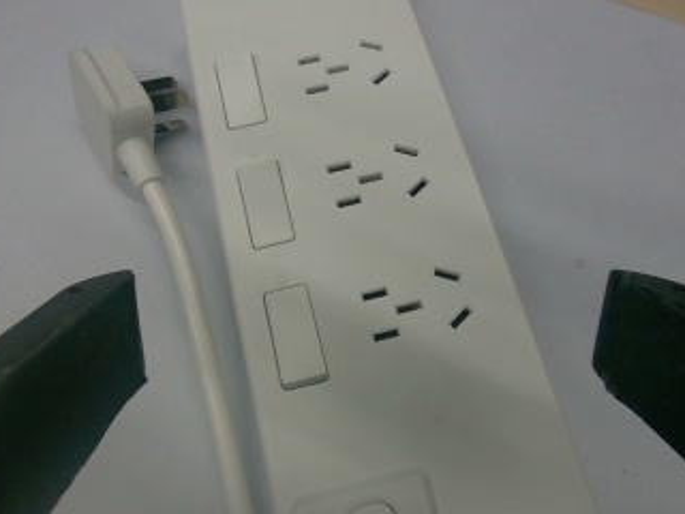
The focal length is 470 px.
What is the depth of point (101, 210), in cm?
17.8
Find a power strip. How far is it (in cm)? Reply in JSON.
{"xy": [412, 427], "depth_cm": 13.0}
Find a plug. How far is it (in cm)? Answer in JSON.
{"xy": [120, 103], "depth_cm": 15.2}
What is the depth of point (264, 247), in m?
0.147
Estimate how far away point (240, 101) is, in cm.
16.1
